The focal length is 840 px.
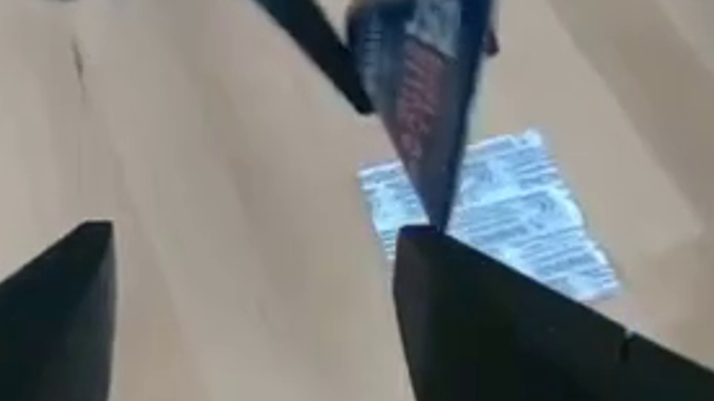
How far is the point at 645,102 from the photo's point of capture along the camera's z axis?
437 mm

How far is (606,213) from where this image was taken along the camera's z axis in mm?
413

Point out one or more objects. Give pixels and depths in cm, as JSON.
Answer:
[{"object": "tube", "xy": [422, 91], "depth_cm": 15.9}, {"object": "silvery blister packet", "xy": [495, 218], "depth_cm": 40.7}]

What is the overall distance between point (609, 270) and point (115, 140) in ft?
0.77

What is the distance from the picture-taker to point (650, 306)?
398mm

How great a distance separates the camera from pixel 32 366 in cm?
6.5

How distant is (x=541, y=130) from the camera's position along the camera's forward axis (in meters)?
0.43

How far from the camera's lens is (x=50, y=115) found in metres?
0.41

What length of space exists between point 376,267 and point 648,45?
0.18m

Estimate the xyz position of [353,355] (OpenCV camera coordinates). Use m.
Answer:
(-0.004, 0.067, 0.378)

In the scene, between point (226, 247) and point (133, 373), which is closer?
point (133, 373)

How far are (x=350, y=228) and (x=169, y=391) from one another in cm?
11.0

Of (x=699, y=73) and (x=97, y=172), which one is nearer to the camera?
(x=97, y=172)

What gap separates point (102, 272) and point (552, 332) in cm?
4.5

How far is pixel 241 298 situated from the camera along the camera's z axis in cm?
38.2

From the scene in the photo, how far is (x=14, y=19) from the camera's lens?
0.43 metres

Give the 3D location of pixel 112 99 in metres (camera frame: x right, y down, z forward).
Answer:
(-0.124, -0.051, 0.413)

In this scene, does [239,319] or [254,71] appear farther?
[254,71]
